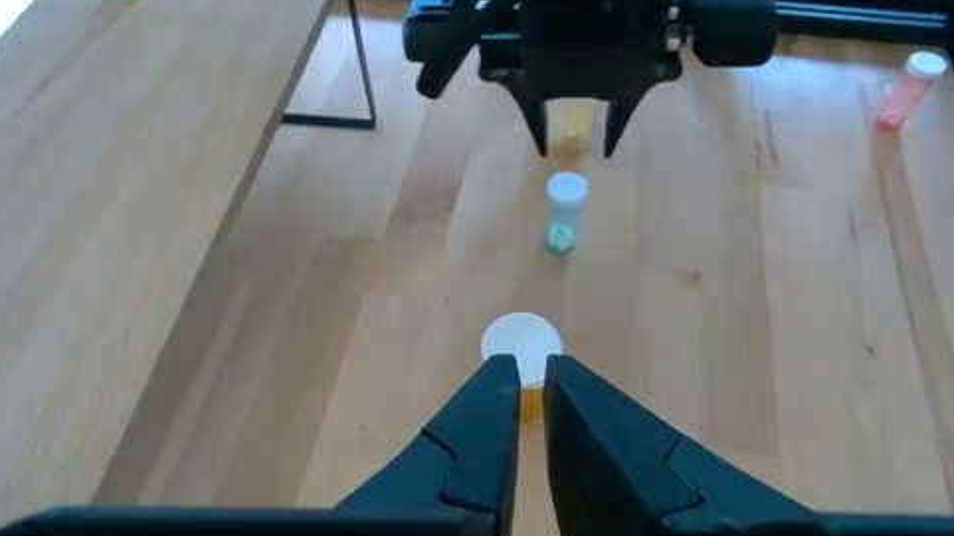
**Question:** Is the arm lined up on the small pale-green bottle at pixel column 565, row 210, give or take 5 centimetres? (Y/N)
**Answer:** N.

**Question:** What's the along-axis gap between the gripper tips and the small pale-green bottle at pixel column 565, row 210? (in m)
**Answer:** Roughly 0.332 metres.

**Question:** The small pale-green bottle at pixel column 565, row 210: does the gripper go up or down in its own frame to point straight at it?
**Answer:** Down.

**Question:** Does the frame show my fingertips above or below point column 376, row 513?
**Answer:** Above.

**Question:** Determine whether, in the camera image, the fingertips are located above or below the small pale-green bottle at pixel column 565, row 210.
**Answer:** Below.

